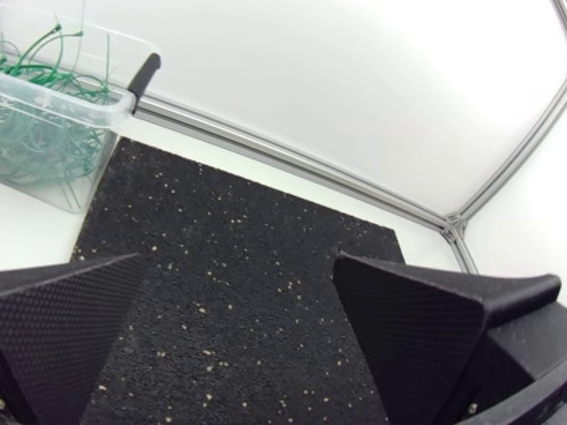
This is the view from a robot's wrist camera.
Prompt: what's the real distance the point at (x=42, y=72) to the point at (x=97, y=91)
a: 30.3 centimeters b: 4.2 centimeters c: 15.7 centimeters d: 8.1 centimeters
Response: d

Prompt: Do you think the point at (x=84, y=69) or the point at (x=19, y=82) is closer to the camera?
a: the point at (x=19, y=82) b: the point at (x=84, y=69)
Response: a

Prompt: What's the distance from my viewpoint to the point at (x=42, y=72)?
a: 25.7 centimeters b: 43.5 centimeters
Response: a

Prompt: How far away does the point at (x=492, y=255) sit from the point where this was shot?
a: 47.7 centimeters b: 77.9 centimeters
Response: b

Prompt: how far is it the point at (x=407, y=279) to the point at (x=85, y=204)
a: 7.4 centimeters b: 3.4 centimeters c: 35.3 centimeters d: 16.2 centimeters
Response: c

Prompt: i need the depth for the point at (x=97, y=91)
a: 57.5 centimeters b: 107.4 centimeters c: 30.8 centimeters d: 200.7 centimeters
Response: c

